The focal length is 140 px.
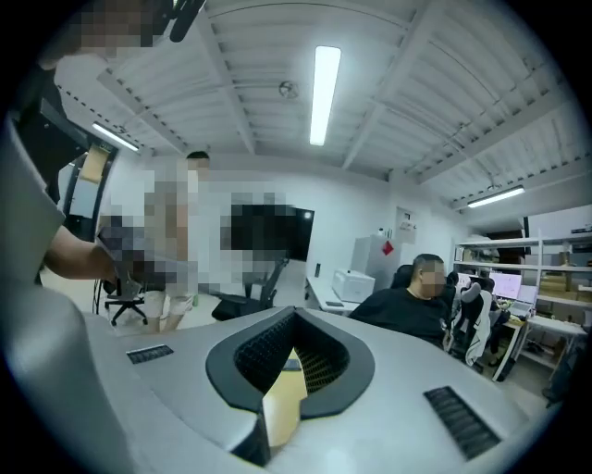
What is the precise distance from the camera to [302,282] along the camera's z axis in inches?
130.41

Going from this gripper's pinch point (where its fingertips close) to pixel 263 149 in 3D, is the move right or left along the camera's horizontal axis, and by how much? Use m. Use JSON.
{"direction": "left", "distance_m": 0.753}

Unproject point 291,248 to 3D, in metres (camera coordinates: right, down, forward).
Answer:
(0.093, 0.249, 2.885)

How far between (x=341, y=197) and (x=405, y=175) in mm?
2470

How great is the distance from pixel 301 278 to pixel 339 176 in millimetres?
3011

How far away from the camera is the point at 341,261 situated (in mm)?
3359

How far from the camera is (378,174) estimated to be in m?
3.65

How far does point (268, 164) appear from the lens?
3.82 meters

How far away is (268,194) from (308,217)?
140.2 centimetres

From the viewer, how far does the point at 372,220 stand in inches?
136.07

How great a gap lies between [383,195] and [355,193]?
3.026 feet

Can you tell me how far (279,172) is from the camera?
376.2cm

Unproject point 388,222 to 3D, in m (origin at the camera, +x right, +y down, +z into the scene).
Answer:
(2.886, -0.399, 3.420)

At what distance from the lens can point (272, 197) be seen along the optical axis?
365.3 cm

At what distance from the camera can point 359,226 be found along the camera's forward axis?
3.45 meters

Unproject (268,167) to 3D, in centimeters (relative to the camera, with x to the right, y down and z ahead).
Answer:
(-54.6, -204.6, 381.1)

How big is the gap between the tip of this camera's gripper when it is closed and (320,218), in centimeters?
356.2

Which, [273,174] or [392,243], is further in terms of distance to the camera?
[273,174]

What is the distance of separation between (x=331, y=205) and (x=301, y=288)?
2.30 m

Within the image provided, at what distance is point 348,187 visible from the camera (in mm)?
3603

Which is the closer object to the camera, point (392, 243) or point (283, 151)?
point (392, 243)

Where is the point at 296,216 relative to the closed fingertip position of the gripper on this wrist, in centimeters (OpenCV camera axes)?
(20.3, -49.6, 285.5)

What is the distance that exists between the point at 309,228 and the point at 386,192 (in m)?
2.82
